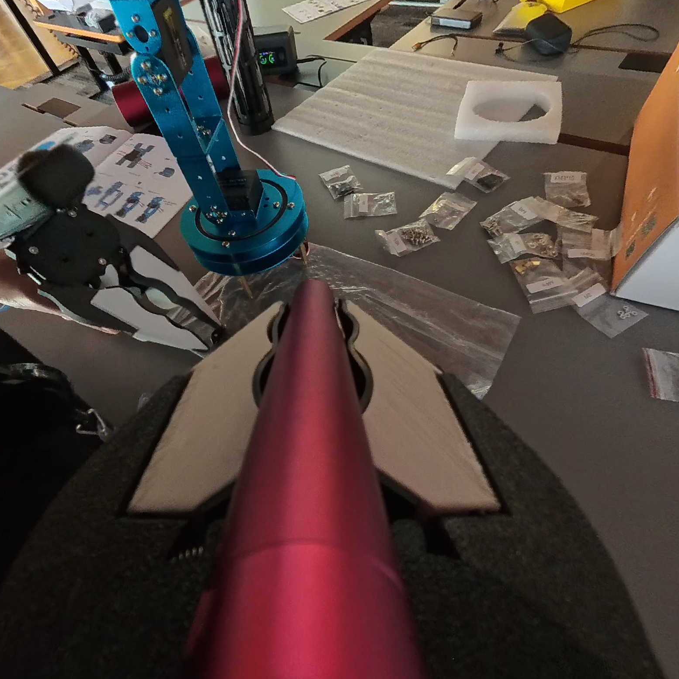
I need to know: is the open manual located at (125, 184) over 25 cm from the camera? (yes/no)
yes
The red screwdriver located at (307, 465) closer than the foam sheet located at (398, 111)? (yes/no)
yes
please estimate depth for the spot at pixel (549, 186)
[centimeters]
40.4
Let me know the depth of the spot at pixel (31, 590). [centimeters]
4.9
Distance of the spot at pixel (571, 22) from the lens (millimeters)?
1181
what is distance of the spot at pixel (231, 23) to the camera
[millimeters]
431
